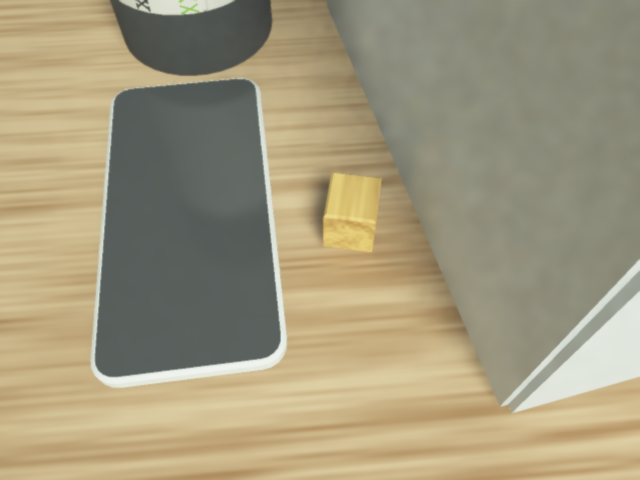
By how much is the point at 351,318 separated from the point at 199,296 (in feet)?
0.211

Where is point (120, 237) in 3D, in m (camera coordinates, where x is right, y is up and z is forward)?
(-0.089, 0.001, 0.257)

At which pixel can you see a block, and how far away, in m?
[351, 211], 0.243 m

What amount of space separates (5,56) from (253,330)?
9.01 inches

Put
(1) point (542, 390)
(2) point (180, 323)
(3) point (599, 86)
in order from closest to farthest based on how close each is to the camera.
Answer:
1. (3) point (599, 86)
2. (1) point (542, 390)
3. (2) point (180, 323)

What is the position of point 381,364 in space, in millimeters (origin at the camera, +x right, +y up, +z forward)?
(25, -50, 235)

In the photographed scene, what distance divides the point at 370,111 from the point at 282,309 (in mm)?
125

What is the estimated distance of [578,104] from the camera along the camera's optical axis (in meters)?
0.135

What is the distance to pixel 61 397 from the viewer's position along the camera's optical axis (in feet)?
0.749

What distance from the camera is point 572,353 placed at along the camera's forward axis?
17.0 cm

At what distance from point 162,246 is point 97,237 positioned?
0.036 m

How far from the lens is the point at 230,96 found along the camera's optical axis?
0.302 metres

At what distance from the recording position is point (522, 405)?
217mm

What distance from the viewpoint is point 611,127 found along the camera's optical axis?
12.6cm

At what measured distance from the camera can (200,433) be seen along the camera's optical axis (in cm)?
22.1

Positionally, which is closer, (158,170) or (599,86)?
(599,86)

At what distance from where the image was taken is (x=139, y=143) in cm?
28.5

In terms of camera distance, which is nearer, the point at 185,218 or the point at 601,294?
the point at 601,294
